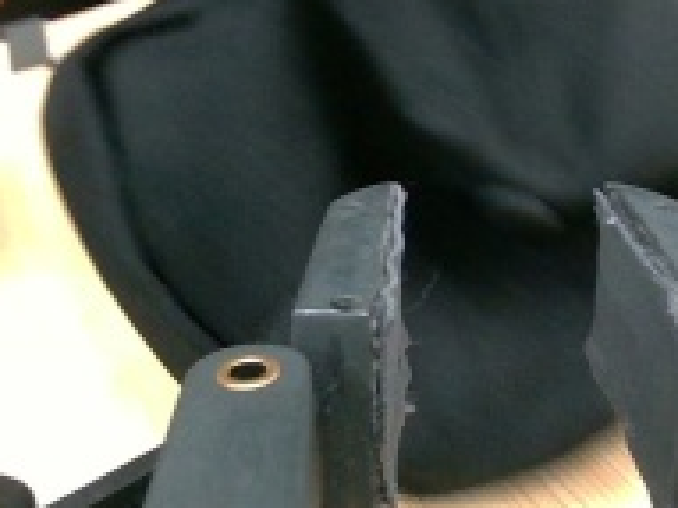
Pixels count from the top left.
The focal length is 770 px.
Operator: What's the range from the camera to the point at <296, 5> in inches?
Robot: Around 8.0 inches
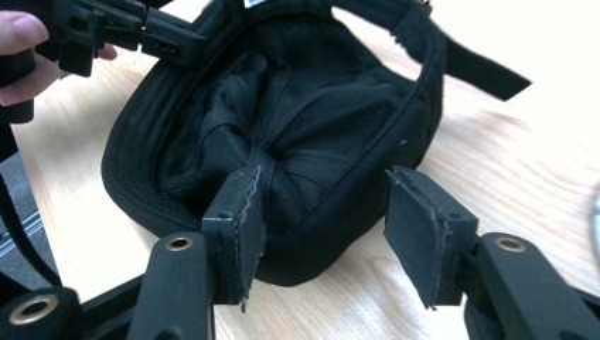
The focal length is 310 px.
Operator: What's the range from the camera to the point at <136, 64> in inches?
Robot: Around 12.6 inches
